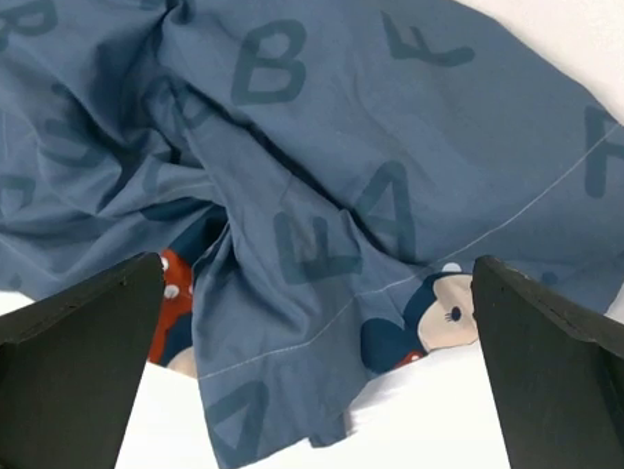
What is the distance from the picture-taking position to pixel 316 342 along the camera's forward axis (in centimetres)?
28.8

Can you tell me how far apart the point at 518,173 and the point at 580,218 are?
0.042 m

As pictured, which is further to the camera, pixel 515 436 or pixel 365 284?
pixel 365 284

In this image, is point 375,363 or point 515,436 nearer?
point 515,436

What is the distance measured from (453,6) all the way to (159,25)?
7.39 inches

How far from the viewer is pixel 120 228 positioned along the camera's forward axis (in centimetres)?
36.6

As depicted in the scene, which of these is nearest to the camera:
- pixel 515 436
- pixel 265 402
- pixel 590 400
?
pixel 590 400

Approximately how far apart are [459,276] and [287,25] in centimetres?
17.8

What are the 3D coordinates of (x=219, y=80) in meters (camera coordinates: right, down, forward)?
(-0.055, -0.091, 0.318)

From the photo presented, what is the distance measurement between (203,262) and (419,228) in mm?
136

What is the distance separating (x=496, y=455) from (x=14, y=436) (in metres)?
0.299

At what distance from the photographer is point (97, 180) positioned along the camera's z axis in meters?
0.355

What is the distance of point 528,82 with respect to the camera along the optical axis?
0.995 feet

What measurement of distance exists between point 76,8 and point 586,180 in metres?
0.314

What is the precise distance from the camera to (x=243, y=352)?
0.288 meters

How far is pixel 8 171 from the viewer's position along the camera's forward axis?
1.332 feet

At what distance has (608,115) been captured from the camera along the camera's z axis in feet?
0.958

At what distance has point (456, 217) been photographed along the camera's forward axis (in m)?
0.287

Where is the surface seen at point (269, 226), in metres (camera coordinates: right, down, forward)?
(-0.023, -0.004, 0.290)

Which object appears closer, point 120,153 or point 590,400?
point 590,400

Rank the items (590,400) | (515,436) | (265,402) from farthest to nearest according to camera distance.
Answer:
(265,402)
(515,436)
(590,400)

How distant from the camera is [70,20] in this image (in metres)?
0.323

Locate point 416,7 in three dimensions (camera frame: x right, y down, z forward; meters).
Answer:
(0.066, -0.143, 0.330)
